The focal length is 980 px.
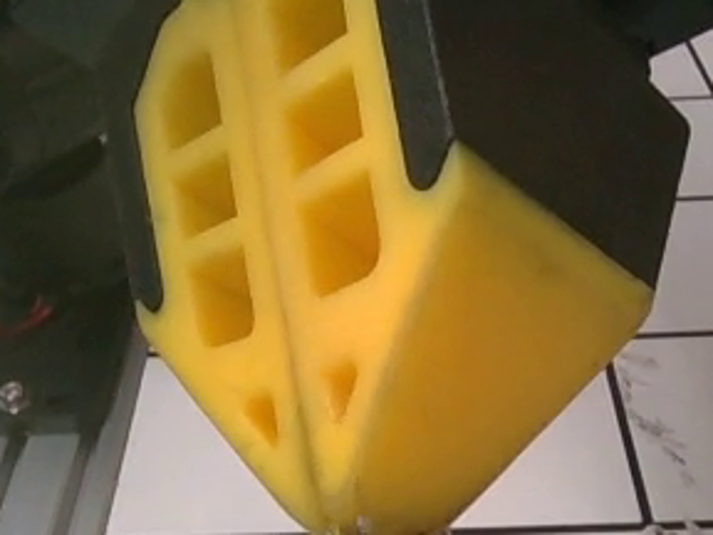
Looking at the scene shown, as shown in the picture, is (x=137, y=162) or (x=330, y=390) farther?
(x=137, y=162)

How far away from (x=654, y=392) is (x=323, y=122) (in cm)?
32.3

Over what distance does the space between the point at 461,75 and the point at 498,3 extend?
13mm

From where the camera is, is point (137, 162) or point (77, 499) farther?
point (77, 499)

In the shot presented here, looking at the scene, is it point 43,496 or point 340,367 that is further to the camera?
point 43,496

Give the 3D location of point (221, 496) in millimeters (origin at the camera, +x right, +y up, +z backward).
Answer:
(-51, -87, -364)

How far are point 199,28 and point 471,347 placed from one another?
0.050 meters

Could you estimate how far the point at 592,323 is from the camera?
0.102 metres

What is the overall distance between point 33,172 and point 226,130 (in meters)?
0.303

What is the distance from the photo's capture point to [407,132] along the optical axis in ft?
0.301

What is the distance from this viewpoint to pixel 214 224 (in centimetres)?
11.8

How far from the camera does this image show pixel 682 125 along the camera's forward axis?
12.5 centimetres

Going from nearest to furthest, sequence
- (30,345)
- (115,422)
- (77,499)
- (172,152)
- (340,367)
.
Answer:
(340,367) → (172,152) → (77,499) → (115,422) → (30,345)

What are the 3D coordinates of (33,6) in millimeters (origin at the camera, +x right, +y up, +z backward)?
(-47, 38, -146)

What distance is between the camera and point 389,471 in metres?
0.096

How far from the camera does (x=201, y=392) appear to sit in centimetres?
11.0

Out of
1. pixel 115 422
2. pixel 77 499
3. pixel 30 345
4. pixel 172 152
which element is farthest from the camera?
pixel 30 345

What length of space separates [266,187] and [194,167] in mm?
13

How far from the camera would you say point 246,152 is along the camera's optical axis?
0.108 m

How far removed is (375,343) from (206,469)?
29.8 cm

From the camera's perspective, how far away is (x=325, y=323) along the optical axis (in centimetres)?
9.8

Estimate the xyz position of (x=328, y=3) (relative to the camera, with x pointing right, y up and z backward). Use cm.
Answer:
(-0.3, 2.8, -10.5)

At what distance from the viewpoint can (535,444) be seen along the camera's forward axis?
37.6 centimetres
